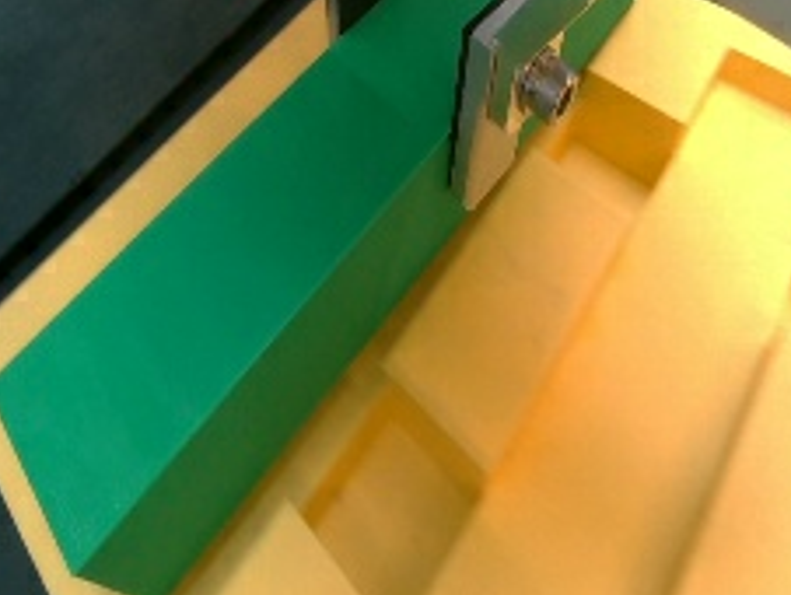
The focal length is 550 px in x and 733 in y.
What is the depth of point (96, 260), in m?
0.165
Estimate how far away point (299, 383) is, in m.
0.123
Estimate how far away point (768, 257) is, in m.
0.153
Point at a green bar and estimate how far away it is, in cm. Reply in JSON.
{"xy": [152, 407], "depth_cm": 10.0}
